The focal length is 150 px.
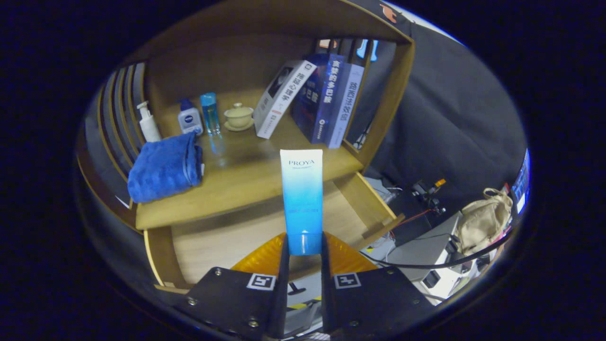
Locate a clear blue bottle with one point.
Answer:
(210, 112)

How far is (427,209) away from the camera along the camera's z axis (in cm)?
62.8

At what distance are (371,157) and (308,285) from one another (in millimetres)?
474

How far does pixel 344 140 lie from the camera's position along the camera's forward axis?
38.6cm

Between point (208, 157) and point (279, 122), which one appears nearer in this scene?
point (208, 157)

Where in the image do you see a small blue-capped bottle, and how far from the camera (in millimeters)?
(190, 119), 294 millimeters

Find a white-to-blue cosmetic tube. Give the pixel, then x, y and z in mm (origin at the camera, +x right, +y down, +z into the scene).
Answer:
[302, 199], at (-4, 23, 137)

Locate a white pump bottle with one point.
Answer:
[148, 123]

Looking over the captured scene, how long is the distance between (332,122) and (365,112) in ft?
2.161

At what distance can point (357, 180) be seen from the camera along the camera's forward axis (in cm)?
35.3

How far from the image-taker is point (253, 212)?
337 millimetres

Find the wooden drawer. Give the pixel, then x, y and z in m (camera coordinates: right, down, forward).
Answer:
(222,242), at (-0.182, 0.162, 0.271)

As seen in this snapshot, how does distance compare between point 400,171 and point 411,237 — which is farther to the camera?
point 400,171

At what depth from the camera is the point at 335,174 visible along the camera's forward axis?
31.9cm

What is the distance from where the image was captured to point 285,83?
0.926 ft

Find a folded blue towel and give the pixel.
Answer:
(165,166)

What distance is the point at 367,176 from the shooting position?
1.321 metres

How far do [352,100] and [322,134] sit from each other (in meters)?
0.122

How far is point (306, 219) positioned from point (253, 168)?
204mm

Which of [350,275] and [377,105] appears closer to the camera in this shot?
[350,275]

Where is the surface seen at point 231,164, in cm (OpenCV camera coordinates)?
(-15.7, -3.0, 29.7)

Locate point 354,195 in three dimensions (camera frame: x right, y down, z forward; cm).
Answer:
(12.1, 5.3, 37.3)

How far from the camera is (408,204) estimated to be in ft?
2.434
